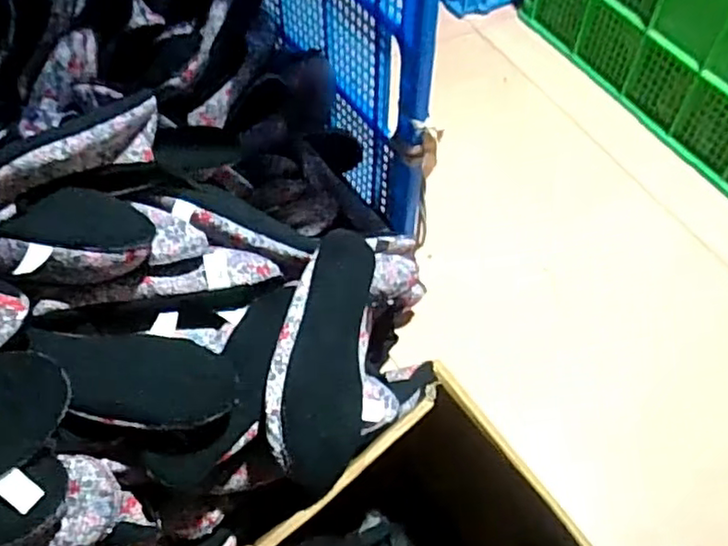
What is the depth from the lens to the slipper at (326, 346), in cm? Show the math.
Edges: (331, 233), (313, 493)
Physical size across the view ~ 26.4 cm
Size in pixels = sqrt((331 - 313)**2 + (493 - 233)**2) = 261 px
Focal length ~ 640 px
Depth = focal length * physical size / size in pixels = 640 * 26.4 / 261 = 64.7 cm
